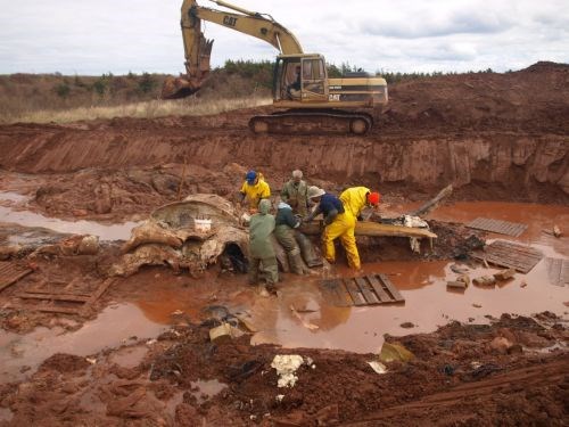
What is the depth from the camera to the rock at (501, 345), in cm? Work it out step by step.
Edges: (489, 344), (513, 344)
Actual size parallel to the image plane ≈ 27.6 cm
Size in pixels = 513 - 489 = 24 px
Focal length ≈ 500 px
Distance from the camera = focal length * actual size / size in pixels = 500 * 27.6 / 24 = 575.0 cm
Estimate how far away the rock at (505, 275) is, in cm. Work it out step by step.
Edges: (493, 275), (515, 272)
Actual size parallel to the image plane ≈ 37.3 cm
Size in pixels = sqrt((515 - 493)^2 + (275 - 272)^2) = 22 px
Distance from the camera = focal length * actual size / size in pixels = 500 * 37.3 / 22 = 847.7 cm
